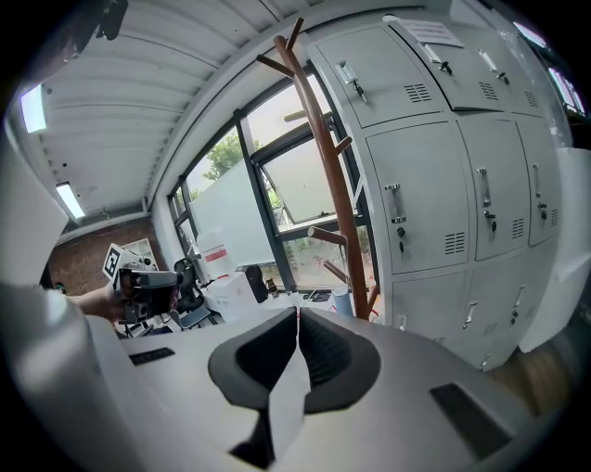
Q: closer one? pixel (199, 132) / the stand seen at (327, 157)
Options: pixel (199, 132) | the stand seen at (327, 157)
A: the stand seen at (327, 157)
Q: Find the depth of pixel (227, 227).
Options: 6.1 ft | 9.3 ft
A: 6.1 ft
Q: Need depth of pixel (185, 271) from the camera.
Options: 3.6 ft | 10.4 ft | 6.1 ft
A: 6.1 ft
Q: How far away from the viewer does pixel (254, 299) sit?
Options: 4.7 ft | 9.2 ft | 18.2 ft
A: 4.7 ft
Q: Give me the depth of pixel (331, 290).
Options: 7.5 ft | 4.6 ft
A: 4.6 ft
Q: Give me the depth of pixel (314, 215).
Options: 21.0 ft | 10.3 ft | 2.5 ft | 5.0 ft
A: 5.0 ft
